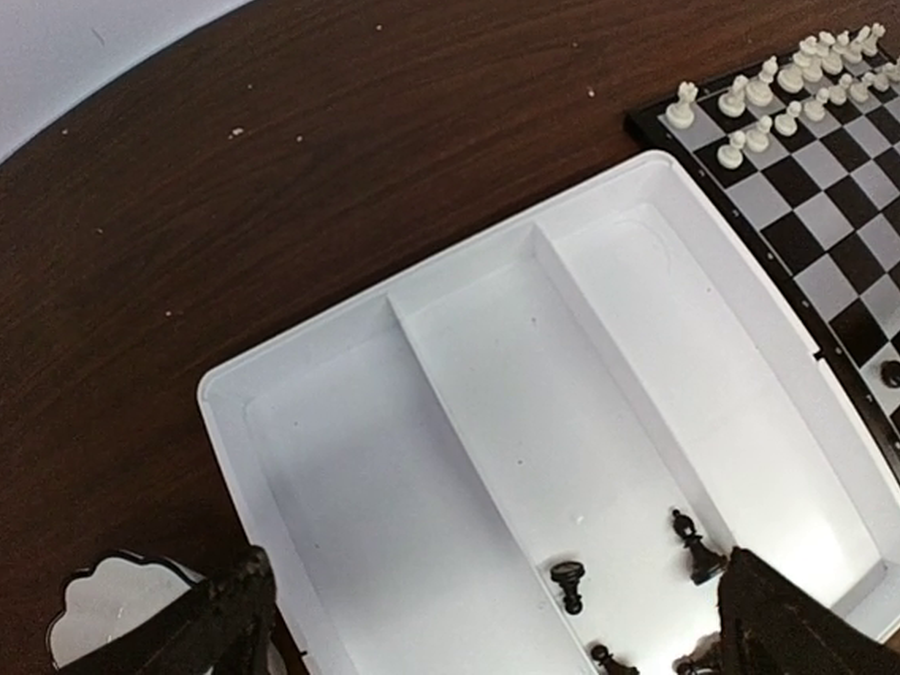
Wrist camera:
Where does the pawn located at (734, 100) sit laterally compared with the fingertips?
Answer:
6.0 inches right
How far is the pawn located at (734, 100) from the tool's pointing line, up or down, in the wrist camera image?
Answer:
3.4 inches up
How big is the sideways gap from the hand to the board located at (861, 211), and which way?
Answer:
9.0 inches right
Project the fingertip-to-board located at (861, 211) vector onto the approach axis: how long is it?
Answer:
8.6 inches
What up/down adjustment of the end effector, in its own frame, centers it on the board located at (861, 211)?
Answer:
1.1 inches up
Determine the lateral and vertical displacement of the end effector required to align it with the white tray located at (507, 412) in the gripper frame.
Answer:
0.2 inches right, 2.5 inches down
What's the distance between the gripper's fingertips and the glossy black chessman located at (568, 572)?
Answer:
5.5 inches
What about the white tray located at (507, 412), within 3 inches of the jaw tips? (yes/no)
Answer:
No
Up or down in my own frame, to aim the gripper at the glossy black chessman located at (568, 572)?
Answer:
Down
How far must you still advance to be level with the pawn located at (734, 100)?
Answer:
10.5 inches
